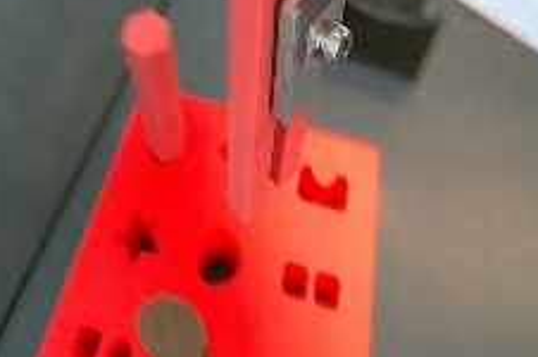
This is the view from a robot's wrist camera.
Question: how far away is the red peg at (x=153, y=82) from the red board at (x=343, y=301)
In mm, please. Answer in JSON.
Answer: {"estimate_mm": 187}

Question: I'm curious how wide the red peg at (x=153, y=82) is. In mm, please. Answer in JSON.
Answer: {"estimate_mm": 31}

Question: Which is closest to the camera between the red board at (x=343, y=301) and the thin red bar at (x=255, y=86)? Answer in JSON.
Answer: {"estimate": "thin red bar"}

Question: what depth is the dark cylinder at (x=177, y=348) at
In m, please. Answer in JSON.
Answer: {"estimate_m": 0.172}

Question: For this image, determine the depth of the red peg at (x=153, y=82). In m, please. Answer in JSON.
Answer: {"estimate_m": 0.266}

